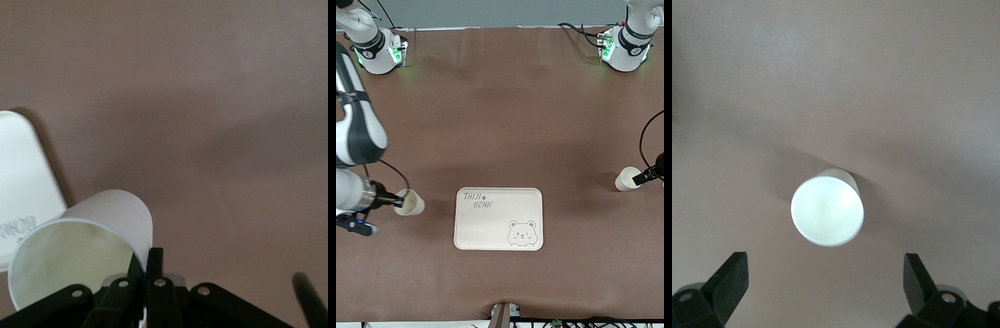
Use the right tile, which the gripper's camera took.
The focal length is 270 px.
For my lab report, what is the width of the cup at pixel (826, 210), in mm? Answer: Approximately 76 millimeters.
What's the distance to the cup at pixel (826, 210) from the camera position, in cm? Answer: Approximately 29.7 centimeters.
